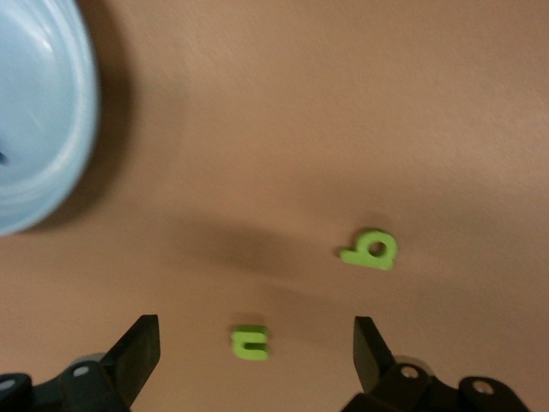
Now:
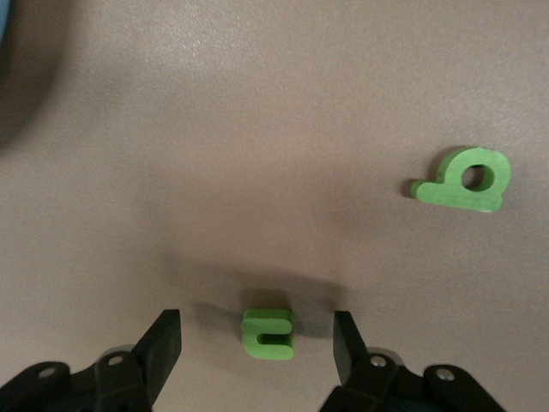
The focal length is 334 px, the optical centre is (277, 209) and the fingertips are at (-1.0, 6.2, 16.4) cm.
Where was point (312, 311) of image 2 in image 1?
[279, 328]
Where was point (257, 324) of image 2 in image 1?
[242, 336]
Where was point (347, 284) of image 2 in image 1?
[302, 311]
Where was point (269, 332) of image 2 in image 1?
[251, 341]
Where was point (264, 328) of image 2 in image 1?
[247, 338]
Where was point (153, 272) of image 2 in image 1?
[169, 300]
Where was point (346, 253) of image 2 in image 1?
[300, 291]
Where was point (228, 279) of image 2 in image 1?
[223, 306]
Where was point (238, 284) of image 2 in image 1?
[229, 309]
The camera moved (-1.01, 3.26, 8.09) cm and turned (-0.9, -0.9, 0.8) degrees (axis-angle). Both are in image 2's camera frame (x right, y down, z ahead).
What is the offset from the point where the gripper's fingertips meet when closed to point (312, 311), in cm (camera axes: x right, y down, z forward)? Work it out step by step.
Match in image 1: (279, 328)
Lens distortion: small
With the camera's turn undone = (279, 328) rotated by (0.9, 0.9, -0.8) degrees = (286, 322)
Disparity in x = 286 - 312 = -26 px
Pixels from centre = 286 - 277 = 9 px
Depth = (focal length · move right - pixels from centre · move ahead) / disparity = (334 · (-1.01) - 9 · 8.09) / (-26) = (-337.34 - 72.81) / (-26) = -410.15 / (-26) = 15.8 cm
Right of the camera = (x - centre x) · depth / focal length = (312 - 277) · 15.8 / 334 = 1.7 cm
Down from the camera = (y - centre y) · depth / focal length = (311 - 209) · 15.8 / 334 = 4.8 cm
From the fingertips = (right, down, depth) - fingertips = (1.7, 4.8, 15.8) - (-1.0, 6.2, 16.4) = (2.7, -1.4, -0.6) cm
If I closed now, would that point be between the fingertips? maybe
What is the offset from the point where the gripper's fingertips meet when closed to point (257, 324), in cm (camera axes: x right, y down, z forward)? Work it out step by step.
Match in image 1: (242, 336)
Lens distortion: small
With the camera's turn undone = (242, 336) rotated by (0.9, 0.9, -0.8) degrees = (249, 330)
Disparity in x = 249 - 257 = -8 px, too small to triangulate
Depth by eye ≈ 14.9 cm
Right of the camera = (x - centre x) · depth / focal length = (257 - 277) · 14.9 / 334 = -0.9 cm
Down from the camera = (y - centre y) · depth / focal length = (324 - 209) · 14.9 / 334 = 5.1 cm
From the fingertips = (right, down, depth) - fingertips = (-0.9, 5.1, 14.9) - (-1.0, 6.2, 16.4) = (0.1, -1.1, -1.5) cm
If I closed now, would that point be between the fingertips? maybe
